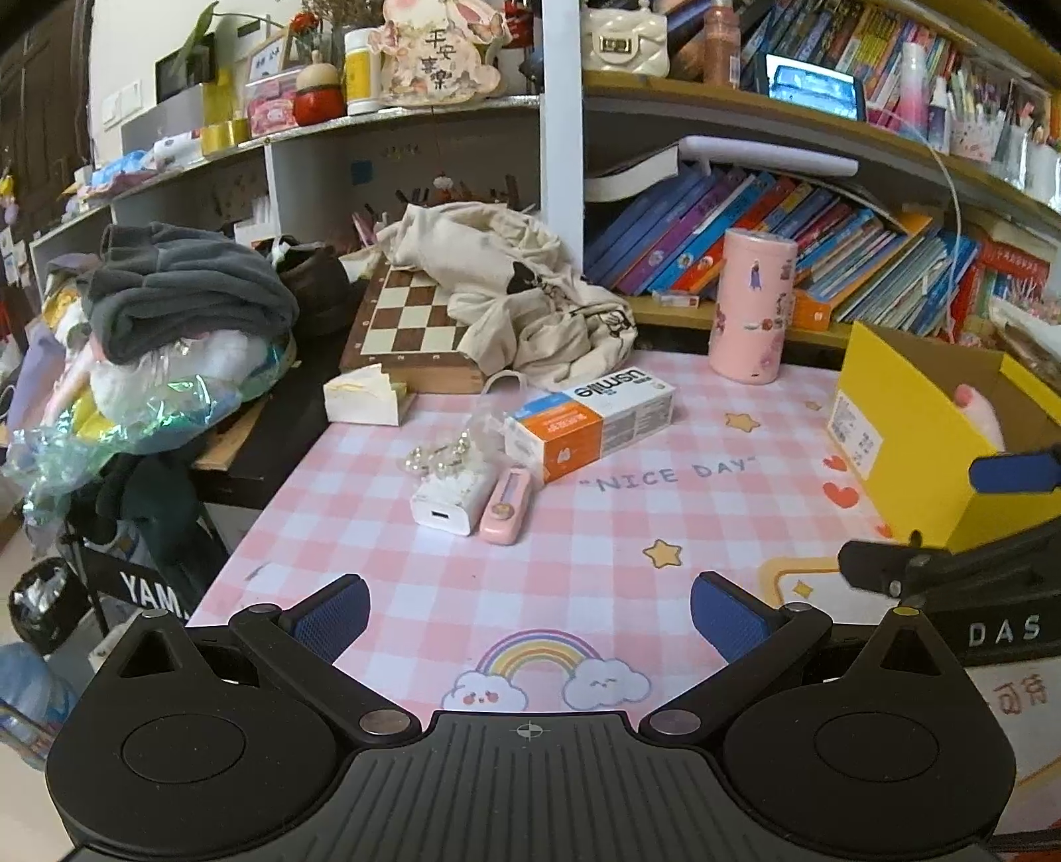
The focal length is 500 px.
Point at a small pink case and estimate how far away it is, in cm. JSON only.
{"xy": [506, 507], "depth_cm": 32.7}
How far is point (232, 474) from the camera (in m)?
0.382
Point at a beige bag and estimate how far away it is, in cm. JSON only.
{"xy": [621, 40], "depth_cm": 39.5}
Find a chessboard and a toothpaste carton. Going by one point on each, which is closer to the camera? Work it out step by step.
Chessboard: pixel (403, 330), depth ~ 48.4 cm
Toothpaste carton: pixel (561, 432), depth ~ 36.4 cm
Depths: 36.4 < 48.4
Answer: toothpaste carton
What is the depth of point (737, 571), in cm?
29.9
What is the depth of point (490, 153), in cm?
72.8
